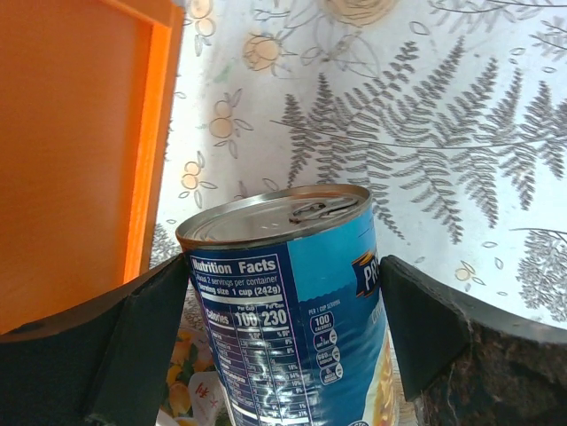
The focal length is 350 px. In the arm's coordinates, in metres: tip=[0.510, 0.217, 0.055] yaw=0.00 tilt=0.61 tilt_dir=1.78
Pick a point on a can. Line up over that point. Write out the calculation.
Can: pixel (282, 261)
Going straight down, the gripper lands at: (285, 260)
Error right in the image: about 0.005 m
Error up in the image: about 0.016 m
Image right, in the arm's axes = (cos(yaw), sin(yaw)) = (cos(0.00), sin(0.00)) = (1.000, 0.000)
Image up, in the arm's axes = (-sin(yaw), cos(yaw)) = (0.000, 1.000)
Move = error right * image right + error up * image up = 0.005 * (1.000, 0.000) + 0.016 * (0.000, 1.000) = (0.005, 0.016) m
Goal = tip + move = (0.510, 0.217) + (0.005, 0.016) = (0.515, 0.233) m
Length of the move = sqrt(0.005^2 + 0.016^2) = 0.017 m
Lined up before the move (within 0.02 m)? 0.017 < 0.02, so yes
